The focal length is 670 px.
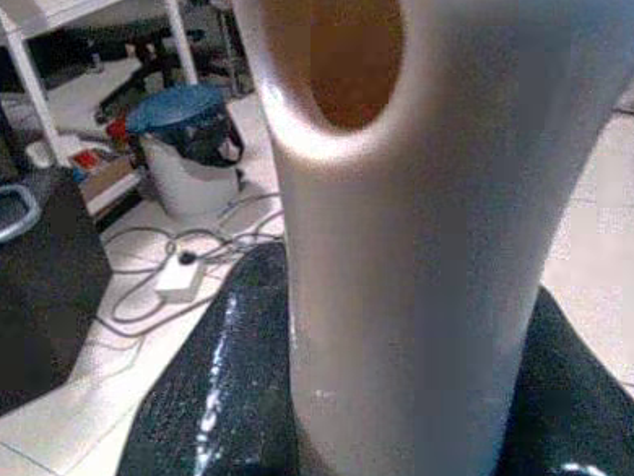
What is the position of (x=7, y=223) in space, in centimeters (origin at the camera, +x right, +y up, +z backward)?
(-50.5, 2.4, -107.4)

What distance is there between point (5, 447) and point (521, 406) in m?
1.162

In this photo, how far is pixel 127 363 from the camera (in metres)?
1.173

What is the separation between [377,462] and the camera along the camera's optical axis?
5.9 cm

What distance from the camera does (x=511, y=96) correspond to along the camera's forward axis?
49mm

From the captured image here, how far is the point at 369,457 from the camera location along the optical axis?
0.059m

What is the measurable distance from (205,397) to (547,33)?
42 millimetres

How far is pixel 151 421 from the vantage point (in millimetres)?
61

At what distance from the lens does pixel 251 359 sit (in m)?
0.063

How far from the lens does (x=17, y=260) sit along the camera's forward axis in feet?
3.387

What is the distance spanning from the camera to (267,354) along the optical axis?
6.4cm

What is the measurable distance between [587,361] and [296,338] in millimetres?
32

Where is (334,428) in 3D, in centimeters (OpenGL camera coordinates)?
(0.1, -1.7, -5.9)

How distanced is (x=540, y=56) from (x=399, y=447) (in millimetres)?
34

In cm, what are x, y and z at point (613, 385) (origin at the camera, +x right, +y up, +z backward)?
(3.2, -1.6, -7.3)

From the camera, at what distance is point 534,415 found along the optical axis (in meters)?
0.062
